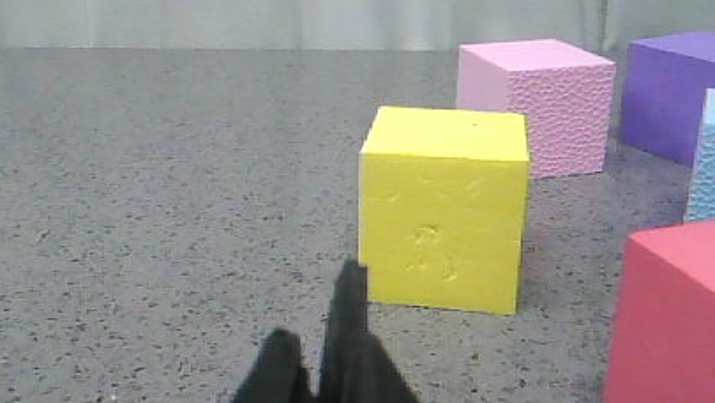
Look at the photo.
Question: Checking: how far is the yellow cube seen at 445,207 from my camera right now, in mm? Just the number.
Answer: 313

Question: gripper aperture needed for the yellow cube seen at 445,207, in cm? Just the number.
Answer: 6.0

